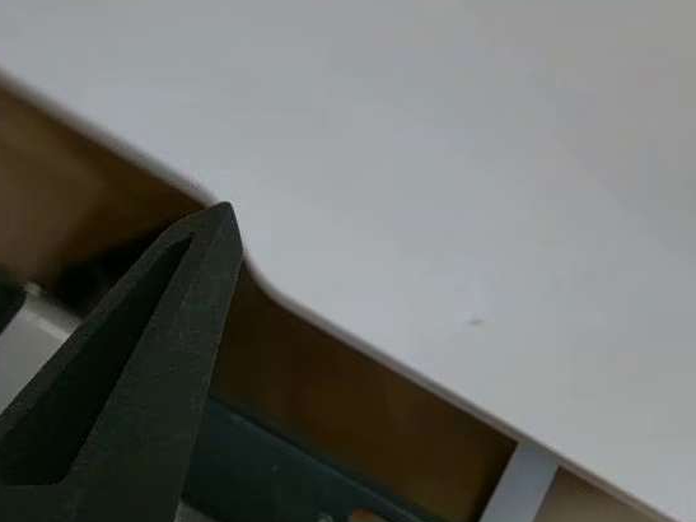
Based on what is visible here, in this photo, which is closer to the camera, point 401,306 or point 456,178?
point 401,306

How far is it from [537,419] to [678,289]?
0.098m

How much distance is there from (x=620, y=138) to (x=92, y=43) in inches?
10.24

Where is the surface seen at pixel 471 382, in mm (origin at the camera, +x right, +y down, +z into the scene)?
(54, 53, 354)

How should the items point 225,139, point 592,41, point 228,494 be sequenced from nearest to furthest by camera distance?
point 228,494 < point 225,139 < point 592,41

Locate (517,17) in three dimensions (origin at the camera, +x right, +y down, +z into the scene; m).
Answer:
(0.091, -0.130, 0.432)

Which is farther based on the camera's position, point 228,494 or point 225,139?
point 225,139

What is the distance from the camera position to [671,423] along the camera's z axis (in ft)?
1.153

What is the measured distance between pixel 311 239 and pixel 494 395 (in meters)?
0.107

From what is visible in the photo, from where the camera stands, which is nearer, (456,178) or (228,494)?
(228,494)

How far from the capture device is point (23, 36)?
0.406 metres

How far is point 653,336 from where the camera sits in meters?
0.367

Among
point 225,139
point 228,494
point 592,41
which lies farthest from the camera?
point 592,41

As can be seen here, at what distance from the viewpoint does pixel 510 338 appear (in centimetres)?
36.3

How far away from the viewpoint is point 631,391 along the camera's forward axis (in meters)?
0.356

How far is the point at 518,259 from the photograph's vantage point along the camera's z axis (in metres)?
0.378

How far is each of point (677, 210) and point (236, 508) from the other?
25.0 centimetres

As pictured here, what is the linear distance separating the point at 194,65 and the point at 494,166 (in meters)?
0.151

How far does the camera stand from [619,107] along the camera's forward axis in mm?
415

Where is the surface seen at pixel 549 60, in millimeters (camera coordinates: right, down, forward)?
(106, -105, 423)

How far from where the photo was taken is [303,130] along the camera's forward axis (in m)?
0.397

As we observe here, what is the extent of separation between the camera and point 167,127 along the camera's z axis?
1.287ft

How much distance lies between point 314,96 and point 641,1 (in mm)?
196
